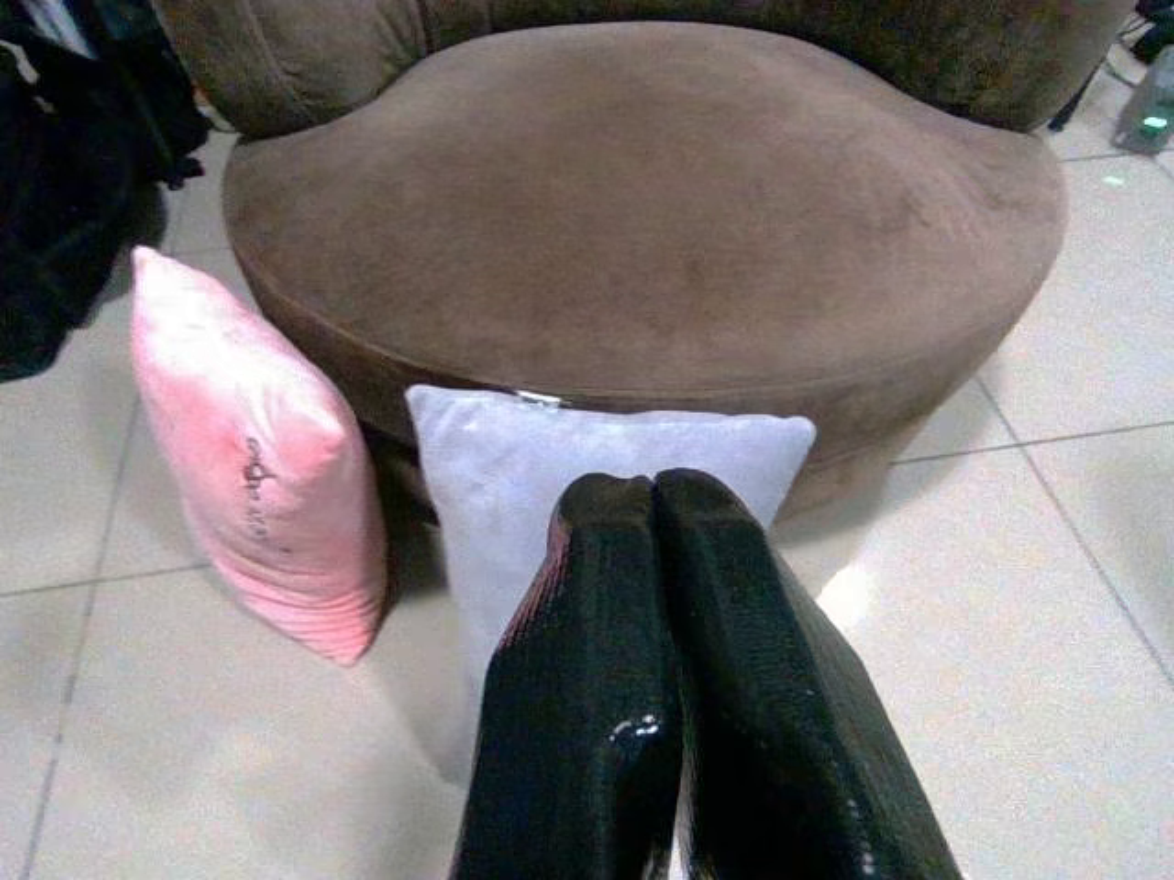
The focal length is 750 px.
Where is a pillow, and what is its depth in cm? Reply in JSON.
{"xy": [254, 429], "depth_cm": 55.2}
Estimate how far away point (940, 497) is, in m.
0.917
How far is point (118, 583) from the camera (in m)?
0.849
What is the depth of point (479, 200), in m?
0.605
